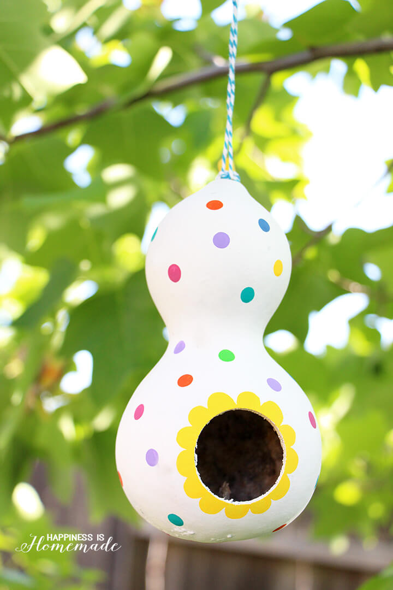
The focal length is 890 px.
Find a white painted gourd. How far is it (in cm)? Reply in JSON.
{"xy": [219, 380], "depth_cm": 55.4}
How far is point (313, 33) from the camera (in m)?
0.764
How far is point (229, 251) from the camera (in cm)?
58.0
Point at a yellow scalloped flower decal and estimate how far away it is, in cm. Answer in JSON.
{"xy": [190, 445], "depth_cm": 54.2}
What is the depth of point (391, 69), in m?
0.791
